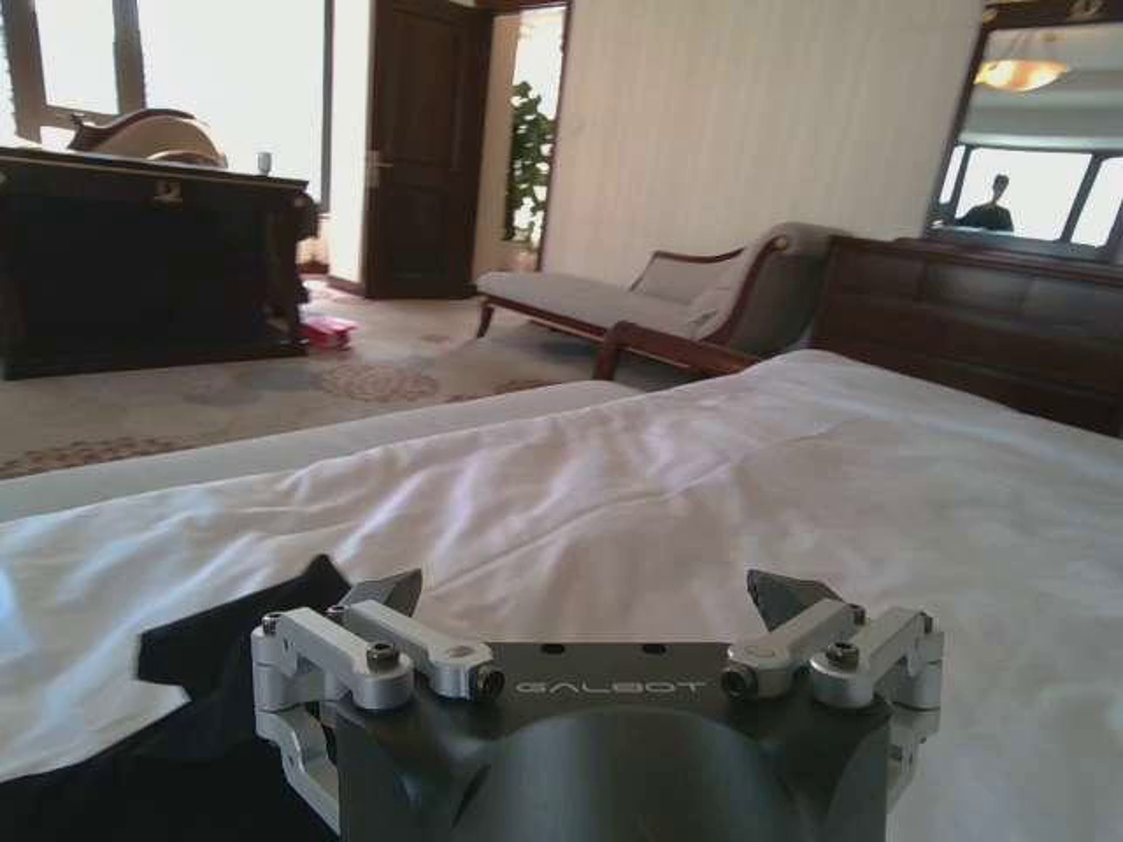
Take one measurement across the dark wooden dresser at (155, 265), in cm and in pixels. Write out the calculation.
True span ≈ 81.8 cm
Opposite edges: (155, 164), (155, 365)
Span in the image = 365 − 164 = 201 px
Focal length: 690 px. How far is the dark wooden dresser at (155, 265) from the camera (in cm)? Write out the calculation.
Distance = focal length × true span ÷ span in the image = 690 × 81.8 ÷ 201 = 280.8 cm
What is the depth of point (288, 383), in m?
2.920
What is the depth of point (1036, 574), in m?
0.626
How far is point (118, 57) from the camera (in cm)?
414.1
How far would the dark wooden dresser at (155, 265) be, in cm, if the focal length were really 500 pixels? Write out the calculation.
Distance = focal length × true span ÷ span in the image = 500 × 81.8 ÷ 201 = 203.5 cm
